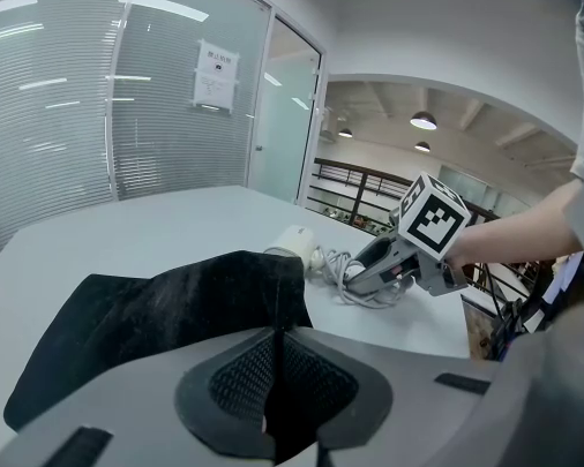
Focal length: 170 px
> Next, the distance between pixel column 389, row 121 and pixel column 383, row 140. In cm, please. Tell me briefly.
Between pixel column 389, row 121 and pixel column 383, row 140, the distance is 49.8 cm.
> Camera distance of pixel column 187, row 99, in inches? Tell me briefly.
Pixel column 187, row 99 sits 31.8 in from the camera.
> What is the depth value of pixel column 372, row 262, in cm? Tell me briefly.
Pixel column 372, row 262 appears at a camera distance of 29.9 cm.
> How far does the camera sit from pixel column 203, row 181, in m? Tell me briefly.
Pixel column 203, row 181 appears at a camera distance of 1.141 m.
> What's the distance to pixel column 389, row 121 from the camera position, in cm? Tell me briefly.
The camera sees pixel column 389, row 121 at a depth of 359.0 cm.
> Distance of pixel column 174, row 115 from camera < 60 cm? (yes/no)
no
